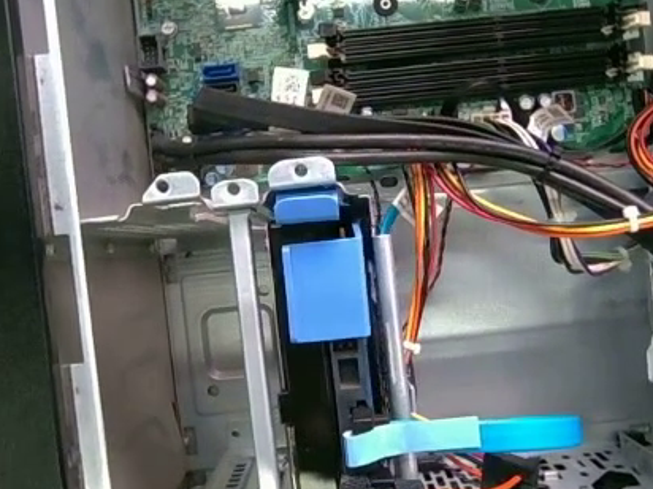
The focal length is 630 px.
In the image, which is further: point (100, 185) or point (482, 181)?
point (482, 181)

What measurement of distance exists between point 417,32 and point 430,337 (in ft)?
0.494

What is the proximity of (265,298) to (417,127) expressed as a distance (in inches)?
4.06

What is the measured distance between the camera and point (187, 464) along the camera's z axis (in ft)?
1.011

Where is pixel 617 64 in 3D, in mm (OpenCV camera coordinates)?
(139, -86, 295)

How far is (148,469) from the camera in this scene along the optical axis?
0.245 meters

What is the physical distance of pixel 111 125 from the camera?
0.258m

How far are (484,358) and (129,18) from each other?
0.241m

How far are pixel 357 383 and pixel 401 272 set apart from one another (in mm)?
153

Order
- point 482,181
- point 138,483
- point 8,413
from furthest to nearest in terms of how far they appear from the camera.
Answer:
point 482,181, point 138,483, point 8,413

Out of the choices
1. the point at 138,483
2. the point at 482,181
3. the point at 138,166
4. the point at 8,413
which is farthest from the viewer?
the point at 482,181

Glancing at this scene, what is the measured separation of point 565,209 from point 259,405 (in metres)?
0.158

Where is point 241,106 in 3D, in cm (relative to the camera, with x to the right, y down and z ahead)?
(-3.2, -5.3, 24.2)

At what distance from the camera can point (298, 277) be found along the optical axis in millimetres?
163

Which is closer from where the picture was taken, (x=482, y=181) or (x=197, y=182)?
(x=197, y=182)

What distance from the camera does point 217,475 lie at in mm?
286

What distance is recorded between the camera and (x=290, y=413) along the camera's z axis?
6.60 inches

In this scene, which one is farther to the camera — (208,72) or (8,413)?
(208,72)

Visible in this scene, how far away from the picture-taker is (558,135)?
0.296 meters

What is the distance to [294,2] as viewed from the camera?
1.003 feet

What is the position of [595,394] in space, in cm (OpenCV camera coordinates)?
(13.9, 7.8, 31.7)

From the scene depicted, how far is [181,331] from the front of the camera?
31.7cm

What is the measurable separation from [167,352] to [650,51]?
0.277 m
